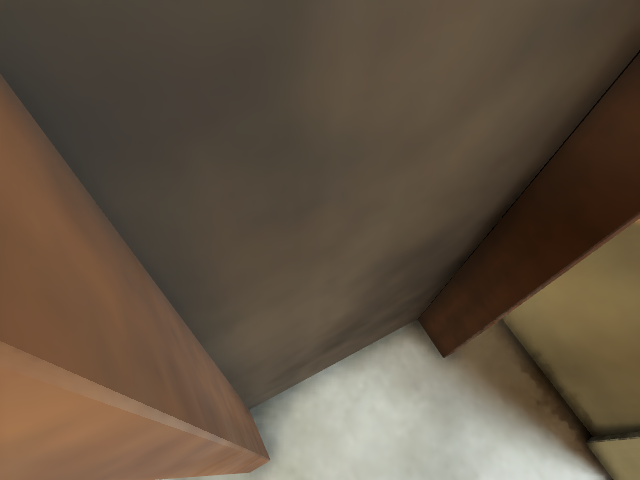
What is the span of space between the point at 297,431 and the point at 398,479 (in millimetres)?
188

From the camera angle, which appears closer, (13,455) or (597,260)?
(13,455)

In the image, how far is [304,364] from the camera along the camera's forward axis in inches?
24.61

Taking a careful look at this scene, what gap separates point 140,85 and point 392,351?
0.734 meters

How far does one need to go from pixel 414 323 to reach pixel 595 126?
1.783 ft

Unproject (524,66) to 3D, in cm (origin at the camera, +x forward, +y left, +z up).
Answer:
(23.4, -12.0, 10.2)

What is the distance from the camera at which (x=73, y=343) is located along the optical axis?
0.252 ft

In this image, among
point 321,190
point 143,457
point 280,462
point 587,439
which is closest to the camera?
point 143,457

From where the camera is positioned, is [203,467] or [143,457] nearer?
[143,457]

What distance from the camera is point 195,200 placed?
0.187 meters

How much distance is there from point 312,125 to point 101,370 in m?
0.136

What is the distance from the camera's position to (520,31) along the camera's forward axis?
0.205 metres

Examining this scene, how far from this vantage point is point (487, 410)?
73.7cm

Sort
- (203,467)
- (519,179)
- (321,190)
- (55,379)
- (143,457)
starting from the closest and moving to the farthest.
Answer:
(55,379) < (143,457) < (321,190) < (203,467) < (519,179)

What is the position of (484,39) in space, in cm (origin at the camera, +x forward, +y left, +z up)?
(19.6, -8.1, 9.9)

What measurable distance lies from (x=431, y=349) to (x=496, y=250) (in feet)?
1.111

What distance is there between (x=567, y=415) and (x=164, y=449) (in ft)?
2.692

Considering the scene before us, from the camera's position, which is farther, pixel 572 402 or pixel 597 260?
pixel 572 402

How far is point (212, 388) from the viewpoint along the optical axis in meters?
0.278

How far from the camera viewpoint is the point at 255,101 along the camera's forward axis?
0.157 metres

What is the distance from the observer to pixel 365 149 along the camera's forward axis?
22.2 centimetres

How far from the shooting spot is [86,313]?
3.60 inches

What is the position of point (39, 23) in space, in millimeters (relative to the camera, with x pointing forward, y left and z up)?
(102, 72, 56)
